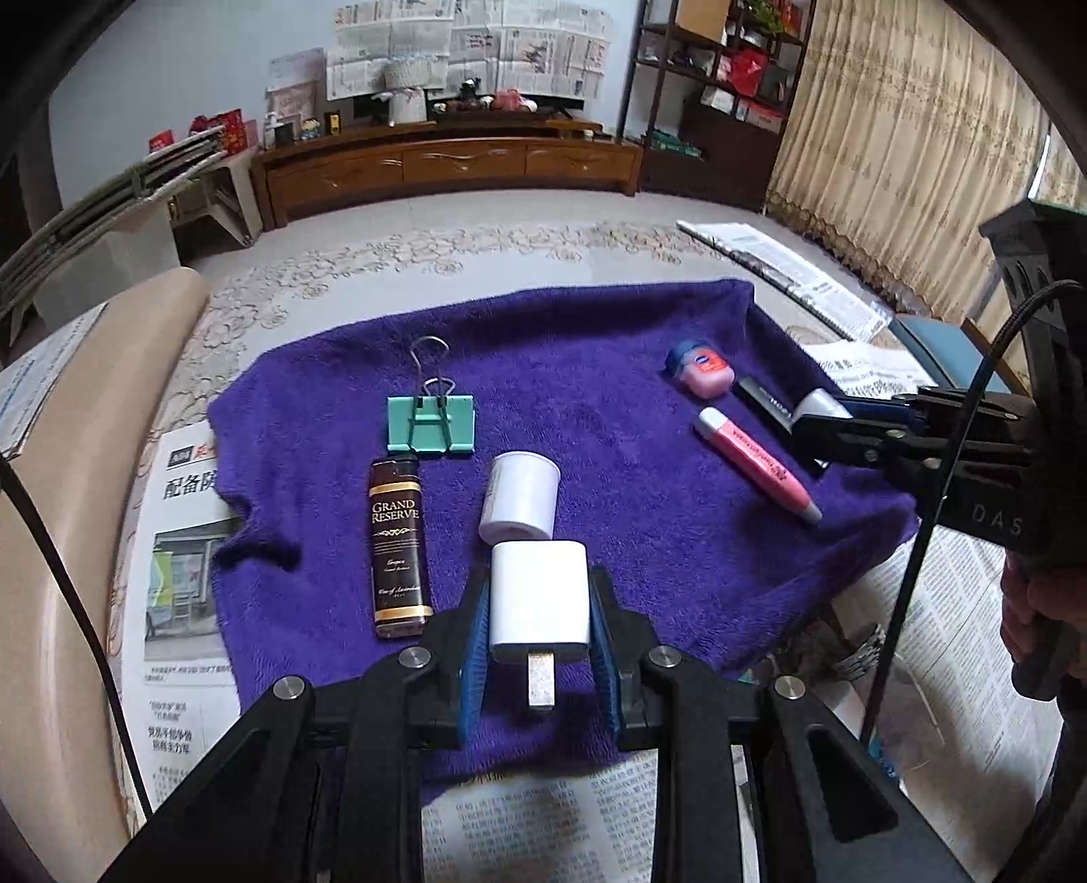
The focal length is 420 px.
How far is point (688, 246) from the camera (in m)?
0.408
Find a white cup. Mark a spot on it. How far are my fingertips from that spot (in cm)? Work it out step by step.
Where the fingertips would meet: pixel (536, 581), depth ≈ 13.1 cm
White cup: pixel (520, 500), depth ≈ 15.5 cm
Ahead = object depth - fingertip depth = 15.5 - 13.1 = 2.4 cm
Right of the fingertips ≈ -0.6 cm
Down from the fingertips ≈ -2.5 cm
Total distance = √(ahead² + right² + down²) = √(2.4² + (-0.6)² + (-2.5)²) = 3.5 cm
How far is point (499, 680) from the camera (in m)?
0.138
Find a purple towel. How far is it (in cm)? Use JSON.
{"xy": [598, 422], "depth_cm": 21.7}
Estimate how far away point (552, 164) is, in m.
1.585
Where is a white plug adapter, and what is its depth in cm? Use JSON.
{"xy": [539, 602], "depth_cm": 10.1}
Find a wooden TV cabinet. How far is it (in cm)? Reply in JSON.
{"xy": [449, 170], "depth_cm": 148.1}
